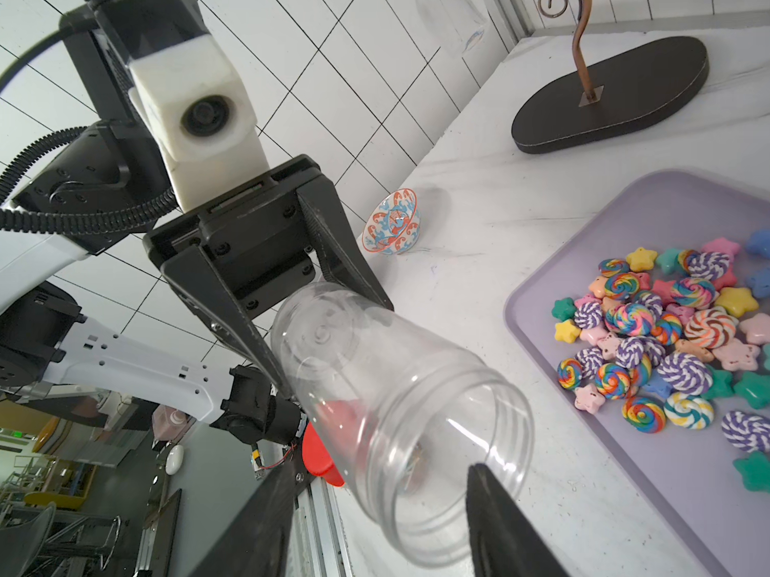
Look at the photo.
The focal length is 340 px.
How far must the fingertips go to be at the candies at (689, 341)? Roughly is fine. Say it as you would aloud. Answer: twelve inches
